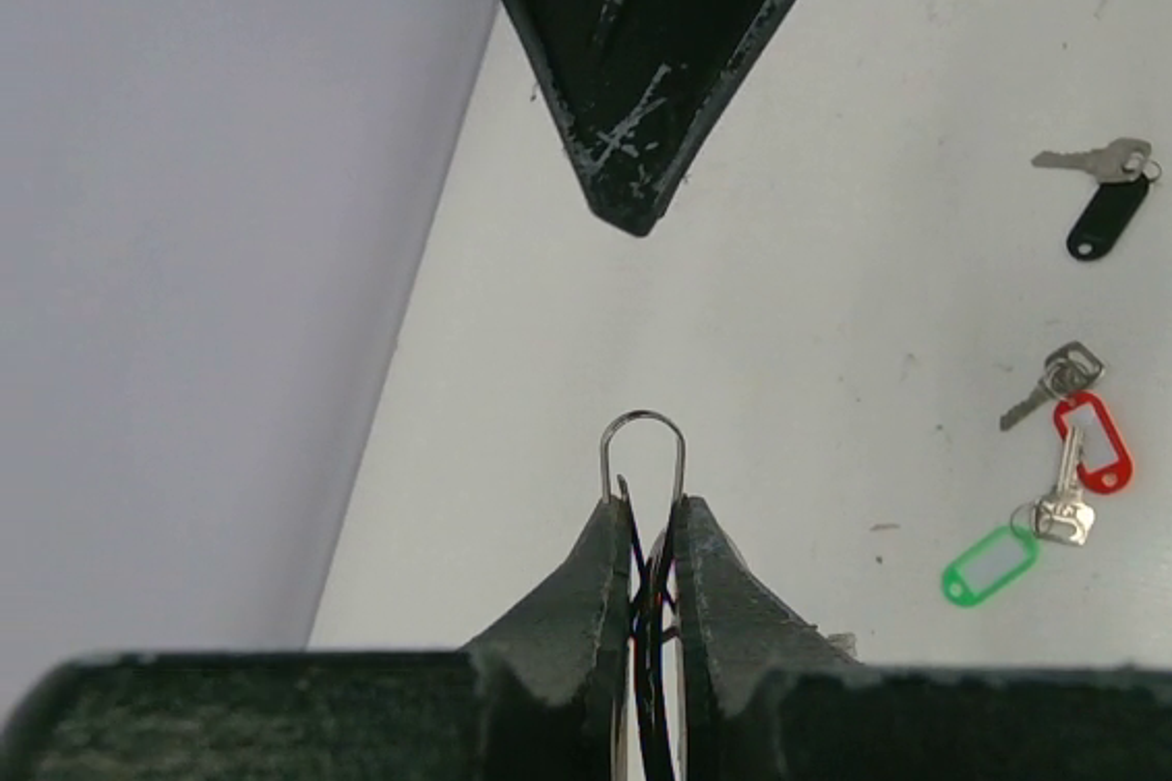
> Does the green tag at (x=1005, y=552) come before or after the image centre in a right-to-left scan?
before
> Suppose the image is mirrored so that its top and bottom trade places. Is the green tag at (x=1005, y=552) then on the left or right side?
right
